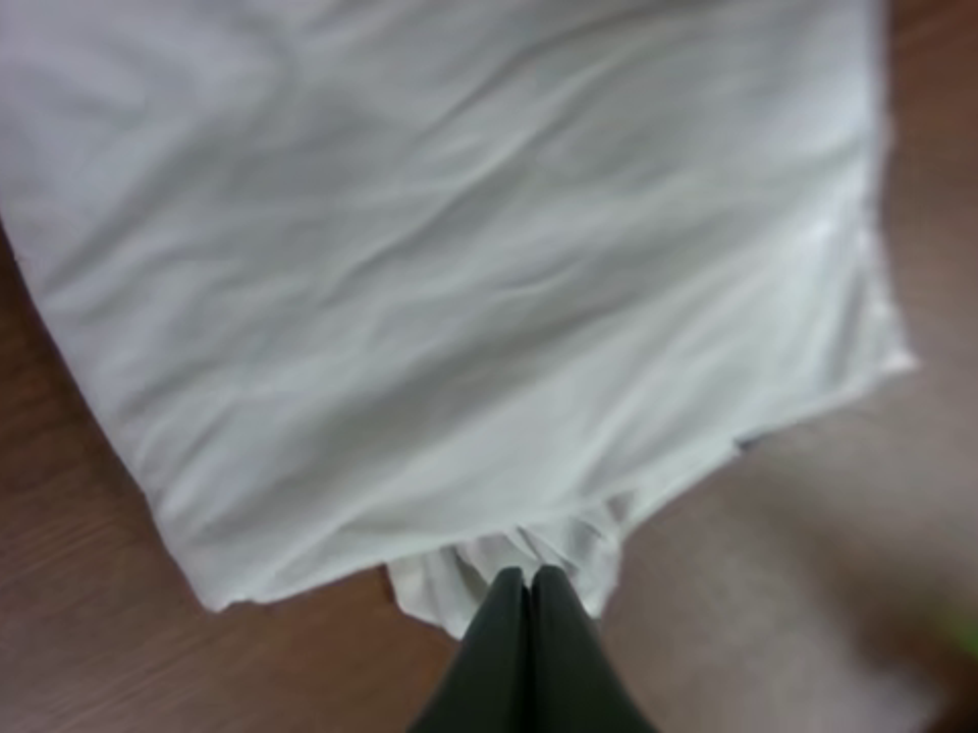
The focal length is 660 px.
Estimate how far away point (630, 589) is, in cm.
23.4
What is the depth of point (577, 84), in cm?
18.3
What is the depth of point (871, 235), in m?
0.234
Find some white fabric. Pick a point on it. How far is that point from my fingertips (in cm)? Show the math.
Where the fingertips would meet: pixel (530, 601), depth ≈ 9.5 cm
White fabric: pixel (457, 286), depth ≈ 17.7 cm
Ahead = object depth - fingertip depth = 17.7 - 9.5 = 8.2 cm
Right of the fingertips ≈ -2.0 cm
Down from the fingertips ≈ -5.5 cm
Total distance = √(ahead² + right² + down²) = √(8.2² + (-2.0)² + (-5.5)²) = 10.1 cm
